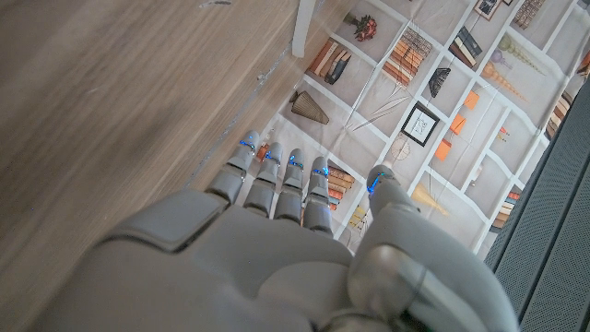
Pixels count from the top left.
Operator: The spot at 57,107 is less than 200 millimetres from camera, true?
Options: No | Yes
Robot: Yes
Operator: Distance from the spot at 183,82 to the spot at 365,89?
Options: 969 millimetres | 607 millimetres | 380 millimetres
Robot: 607 millimetres
Operator: From this vantage point, how far off is the spot at 183,82?
Options: 185 millimetres | 45 millimetres | 92 millimetres | 374 millimetres
Robot: 185 millimetres
